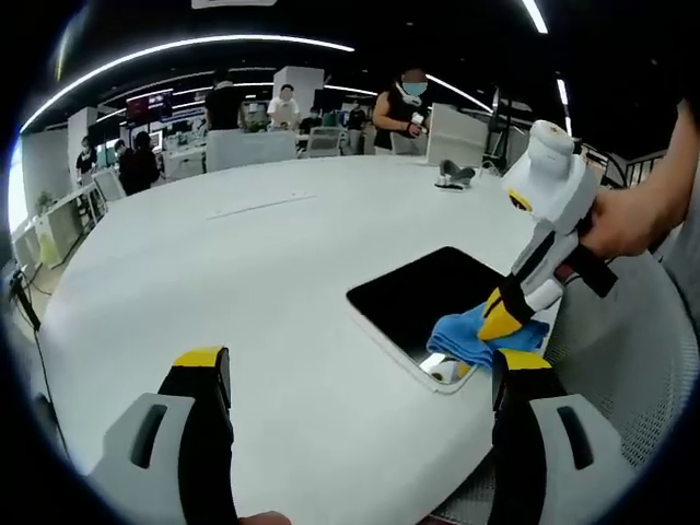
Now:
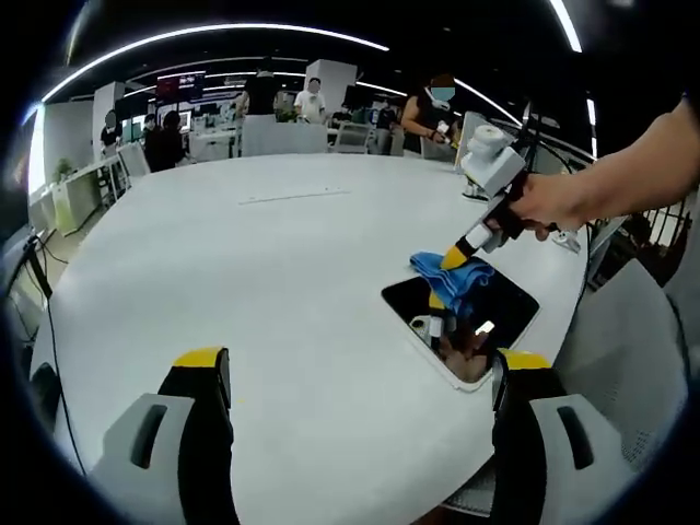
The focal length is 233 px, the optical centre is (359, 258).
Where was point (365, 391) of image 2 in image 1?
[336, 400]
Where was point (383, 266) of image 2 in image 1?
[351, 268]
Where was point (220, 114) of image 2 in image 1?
[192, 131]
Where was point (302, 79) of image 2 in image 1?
[270, 87]
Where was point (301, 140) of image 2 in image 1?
[269, 150]
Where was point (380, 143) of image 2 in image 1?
[352, 144]
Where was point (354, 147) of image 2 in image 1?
[326, 150]
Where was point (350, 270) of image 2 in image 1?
[317, 276]
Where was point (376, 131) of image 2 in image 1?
[348, 133]
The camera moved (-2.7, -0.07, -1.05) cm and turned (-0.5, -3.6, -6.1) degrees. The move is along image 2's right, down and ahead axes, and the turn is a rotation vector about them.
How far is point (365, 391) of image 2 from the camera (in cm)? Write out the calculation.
Same point in image 1: (336, 400)
Lens distortion: too large to triangulate
Depth ≈ 18.3 cm
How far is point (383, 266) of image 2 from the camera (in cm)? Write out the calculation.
Same point in image 1: (351, 268)
Lens distortion: small
Corrected for the turn = (351, 268) rotated by (0.5, 3.6, 6.1) degrees = (365, 266)
Shift in x = 365 − 383 = -18 px
Pixels from centre = 365 − 359 = 6 px
Depth = (focal length × move right − pixels from centre × move ahead) / shift = (233 × (-2.7) − 6 × (-1.05)) / (-18) = (-629.1 − (-6.3)) / (-18) = -622.8 / (-18) = 34.6 cm
